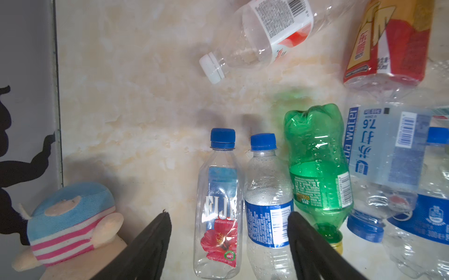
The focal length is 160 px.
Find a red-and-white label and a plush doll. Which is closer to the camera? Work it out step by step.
Red-and-white label: pixel (286, 16), depth ~ 15.0 cm
Plush doll: pixel (75, 222), depth ~ 17.0 cm
Depths: 15.0 < 17.0
Answer: red-and-white label
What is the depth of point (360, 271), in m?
0.216
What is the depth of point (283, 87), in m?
0.209
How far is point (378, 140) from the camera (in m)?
0.158
